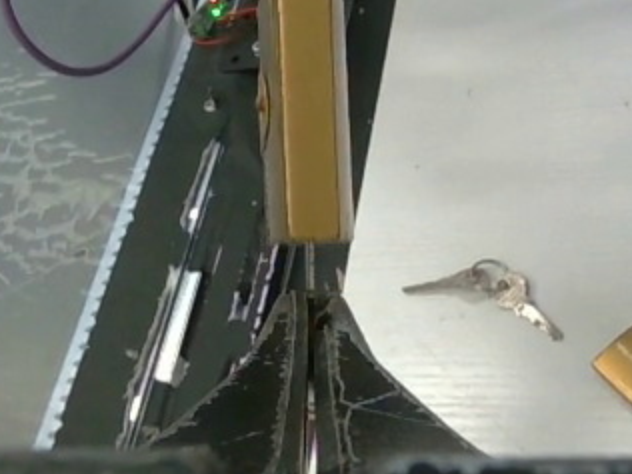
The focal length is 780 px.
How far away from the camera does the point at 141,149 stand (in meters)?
0.550

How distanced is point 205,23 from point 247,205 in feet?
0.575

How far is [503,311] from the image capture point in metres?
0.386

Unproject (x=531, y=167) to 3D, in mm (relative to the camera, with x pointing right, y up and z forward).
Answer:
(117, 38, 424)

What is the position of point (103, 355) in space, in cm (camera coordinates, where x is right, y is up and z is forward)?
(-12.6, -7.0, 46.5)

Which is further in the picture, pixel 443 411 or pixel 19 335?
pixel 19 335

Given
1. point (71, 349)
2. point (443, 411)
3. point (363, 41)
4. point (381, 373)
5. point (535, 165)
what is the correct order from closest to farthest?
point (381, 373)
point (443, 411)
point (535, 165)
point (71, 349)
point (363, 41)

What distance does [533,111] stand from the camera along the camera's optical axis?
44.3 centimetres

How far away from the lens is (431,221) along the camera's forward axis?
0.430 metres

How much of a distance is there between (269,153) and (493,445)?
260mm

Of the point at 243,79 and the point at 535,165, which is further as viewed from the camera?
the point at 243,79

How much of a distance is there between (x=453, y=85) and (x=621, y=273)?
6.44 inches

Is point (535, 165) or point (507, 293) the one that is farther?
point (535, 165)

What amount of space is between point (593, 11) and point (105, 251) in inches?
13.37

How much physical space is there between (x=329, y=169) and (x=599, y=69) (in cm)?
36.5

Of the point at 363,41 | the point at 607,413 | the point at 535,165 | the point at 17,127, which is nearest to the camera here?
the point at 607,413

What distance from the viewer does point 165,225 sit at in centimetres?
50.1

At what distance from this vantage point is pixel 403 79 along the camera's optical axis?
0.495 m

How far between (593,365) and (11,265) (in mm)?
386

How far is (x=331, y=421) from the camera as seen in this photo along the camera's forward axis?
8.9cm

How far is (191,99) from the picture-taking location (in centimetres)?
55.7

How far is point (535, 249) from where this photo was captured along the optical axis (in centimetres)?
39.7

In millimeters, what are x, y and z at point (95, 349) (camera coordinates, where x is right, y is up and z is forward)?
(-132, -67, 470)
